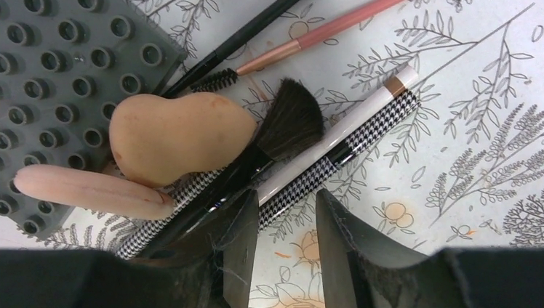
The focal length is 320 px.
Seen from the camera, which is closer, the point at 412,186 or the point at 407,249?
the point at 407,249

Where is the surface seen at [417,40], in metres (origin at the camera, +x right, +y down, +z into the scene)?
(0.062, -0.048, 0.130)

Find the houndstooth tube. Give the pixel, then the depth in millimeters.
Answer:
[374, 131], 140 millimeters

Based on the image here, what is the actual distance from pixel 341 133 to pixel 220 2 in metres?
0.08

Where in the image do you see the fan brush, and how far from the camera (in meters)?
[290,121], 0.136 meters

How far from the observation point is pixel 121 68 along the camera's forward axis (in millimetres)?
139

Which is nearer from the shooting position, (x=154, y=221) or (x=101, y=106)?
(x=101, y=106)

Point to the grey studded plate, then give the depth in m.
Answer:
(43, 59), 0.141 m

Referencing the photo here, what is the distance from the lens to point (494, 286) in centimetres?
3.0

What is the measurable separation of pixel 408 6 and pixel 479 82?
4.6 centimetres

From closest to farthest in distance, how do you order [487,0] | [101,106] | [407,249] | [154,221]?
[407,249], [487,0], [101,106], [154,221]

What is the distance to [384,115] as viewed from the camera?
0.14 m

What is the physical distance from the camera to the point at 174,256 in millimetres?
73

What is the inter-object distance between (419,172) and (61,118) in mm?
168

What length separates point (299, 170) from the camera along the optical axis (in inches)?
5.85

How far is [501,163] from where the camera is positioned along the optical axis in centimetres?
14.1

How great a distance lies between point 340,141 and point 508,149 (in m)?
0.08

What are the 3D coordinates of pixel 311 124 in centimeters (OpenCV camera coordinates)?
(1.7, -1.3, 13.5)

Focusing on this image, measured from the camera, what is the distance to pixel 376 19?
0.13 meters

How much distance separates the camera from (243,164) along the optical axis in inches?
5.82
